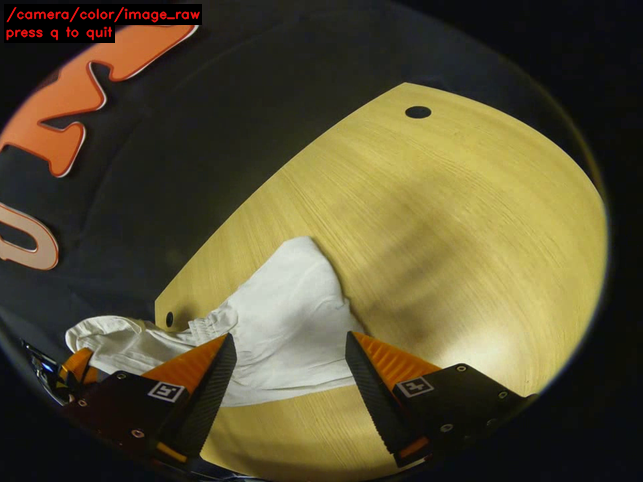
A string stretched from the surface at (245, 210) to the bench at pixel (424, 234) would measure 15.6 in.
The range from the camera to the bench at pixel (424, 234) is 9.8 in.
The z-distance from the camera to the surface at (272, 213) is 16.8 in.
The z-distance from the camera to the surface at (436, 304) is 8.1 in.
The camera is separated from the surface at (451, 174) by 10.0 in.
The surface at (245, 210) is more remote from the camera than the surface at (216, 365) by 15.6 in.
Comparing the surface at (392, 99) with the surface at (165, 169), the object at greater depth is the surface at (392, 99).
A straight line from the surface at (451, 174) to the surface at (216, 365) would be 13.8 in long.
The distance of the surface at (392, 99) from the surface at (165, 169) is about 20.9 in.
